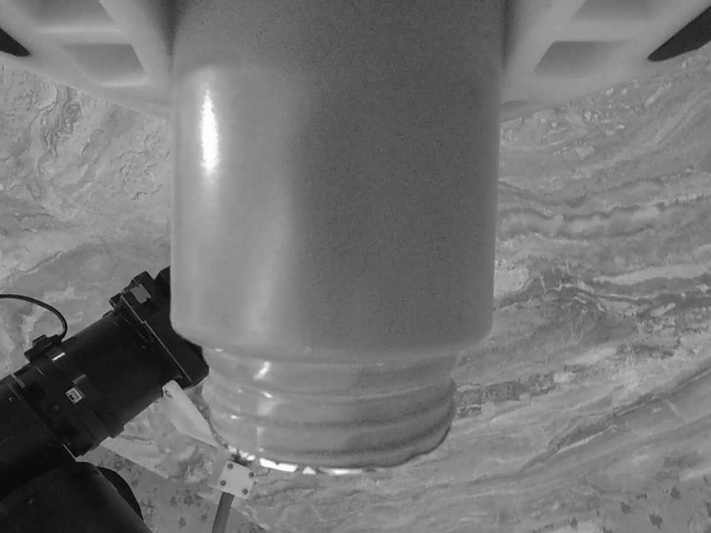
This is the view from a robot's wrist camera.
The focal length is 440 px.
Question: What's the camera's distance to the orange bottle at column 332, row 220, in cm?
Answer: Roughly 5.3 centimetres

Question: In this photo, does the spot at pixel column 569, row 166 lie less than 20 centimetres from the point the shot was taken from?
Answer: No

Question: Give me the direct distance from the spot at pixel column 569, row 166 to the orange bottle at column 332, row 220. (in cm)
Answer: Roughly 26.0 centimetres

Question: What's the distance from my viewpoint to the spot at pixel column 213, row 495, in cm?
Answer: Roughly 59.5 centimetres

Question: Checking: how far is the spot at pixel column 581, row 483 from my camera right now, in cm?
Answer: Roughly 44.8 centimetres

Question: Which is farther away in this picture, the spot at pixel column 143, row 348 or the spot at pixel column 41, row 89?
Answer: The spot at pixel column 41, row 89

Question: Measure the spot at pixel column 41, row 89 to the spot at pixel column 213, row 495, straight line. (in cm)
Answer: Roughly 53.2 centimetres

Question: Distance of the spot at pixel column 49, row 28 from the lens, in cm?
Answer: Roughly 5.5 centimetres

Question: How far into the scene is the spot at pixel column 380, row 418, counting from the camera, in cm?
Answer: Roughly 6.0 centimetres

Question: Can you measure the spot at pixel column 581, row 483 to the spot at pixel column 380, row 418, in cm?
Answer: Roughly 49.8 centimetres

